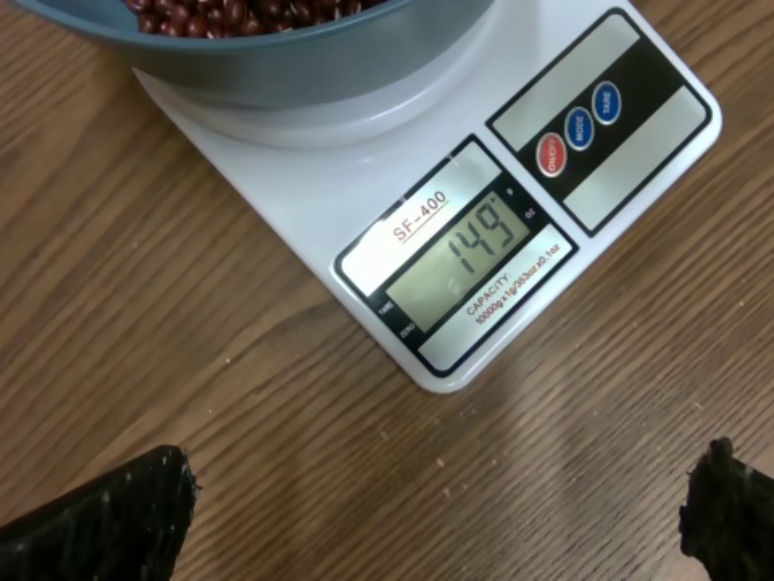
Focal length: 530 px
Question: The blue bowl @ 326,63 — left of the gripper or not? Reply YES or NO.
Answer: YES.

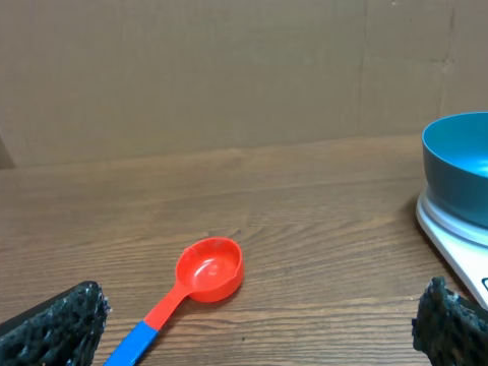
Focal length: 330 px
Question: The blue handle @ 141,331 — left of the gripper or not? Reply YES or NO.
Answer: YES.

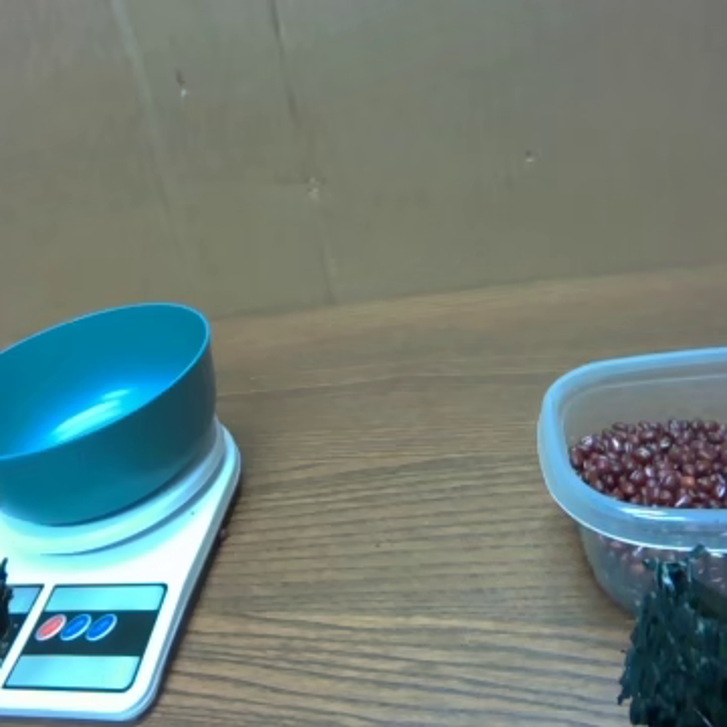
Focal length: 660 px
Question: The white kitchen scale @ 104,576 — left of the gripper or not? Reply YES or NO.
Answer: YES.

